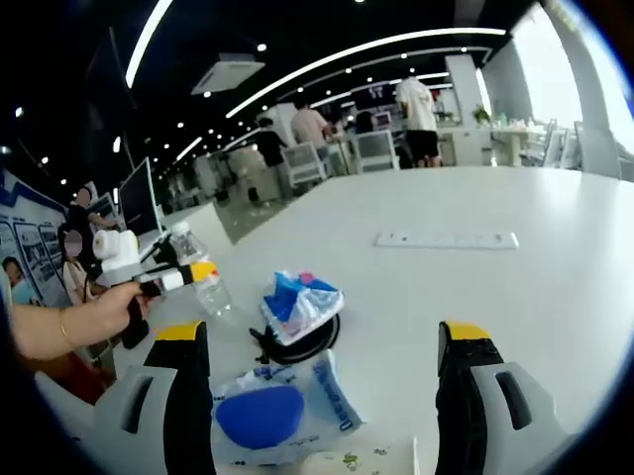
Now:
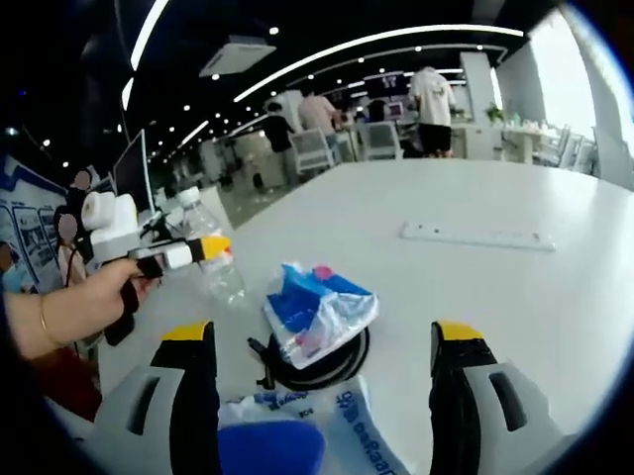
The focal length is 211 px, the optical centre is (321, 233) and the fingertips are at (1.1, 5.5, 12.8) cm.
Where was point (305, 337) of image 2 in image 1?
[288, 322]
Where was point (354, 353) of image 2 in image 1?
[328, 334]
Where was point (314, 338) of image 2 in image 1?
[295, 322]
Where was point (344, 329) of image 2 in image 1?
[317, 316]
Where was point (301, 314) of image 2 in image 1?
[288, 307]
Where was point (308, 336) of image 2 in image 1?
[290, 321]
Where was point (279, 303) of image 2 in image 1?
[273, 302]
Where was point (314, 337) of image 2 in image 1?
[295, 321]
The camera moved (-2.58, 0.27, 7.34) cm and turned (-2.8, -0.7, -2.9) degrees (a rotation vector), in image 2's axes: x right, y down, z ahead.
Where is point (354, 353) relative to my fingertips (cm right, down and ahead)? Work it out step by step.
In image 1: (328, 334)
Lens distortion: too large to triangulate
Depth ≈ 17.3 cm
Right of the camera ≈ 3.1 cm
Down from the camera ≈ 11.3 cm
From the fingertips = (right, down, depth) − fingertips = (3.1, 11.3, 17.3) − (1.1, 5.5, 12.8) = (2.0, 5.8, 4.5) cm
Between the fingers? no
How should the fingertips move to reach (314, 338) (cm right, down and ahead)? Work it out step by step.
In image 1: (295, 322)
Lens distortion: too large to triangulate
Depth ≈ 15.6 cm
Right of the camera ≈ -0.5 cm
Down from the camera ≈ 8.6 cm
From the fingertips = (right, down, depth) − fingertips = (-0.5, 8.6, 15.6) − (1.1, 5.5, 12.8) = (-1.6, 3.1, 2.8) cm
Between the fingers? no
